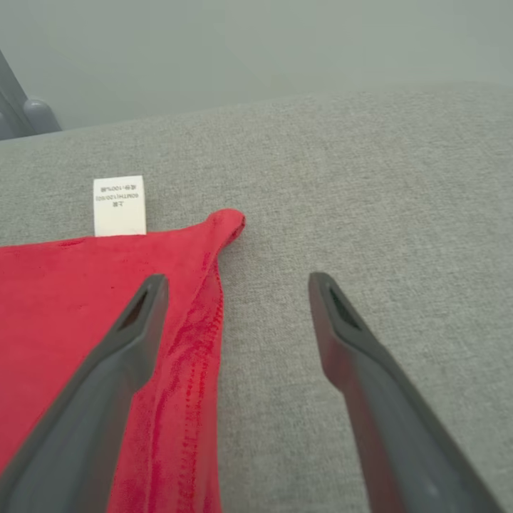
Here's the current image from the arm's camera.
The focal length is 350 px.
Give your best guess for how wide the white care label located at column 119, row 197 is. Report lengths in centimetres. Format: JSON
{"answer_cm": 2.6}
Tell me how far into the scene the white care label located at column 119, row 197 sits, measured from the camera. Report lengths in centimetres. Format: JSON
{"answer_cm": 18.4}
